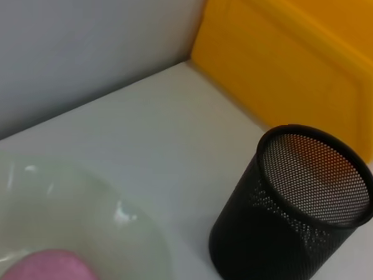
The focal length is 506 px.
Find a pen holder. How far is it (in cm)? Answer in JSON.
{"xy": [290, 237], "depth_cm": 31.7}
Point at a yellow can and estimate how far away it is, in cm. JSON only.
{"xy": [306, 53], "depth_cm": 43.7}
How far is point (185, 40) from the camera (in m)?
0.537
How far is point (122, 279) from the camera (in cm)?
32.1
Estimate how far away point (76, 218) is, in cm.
33.4
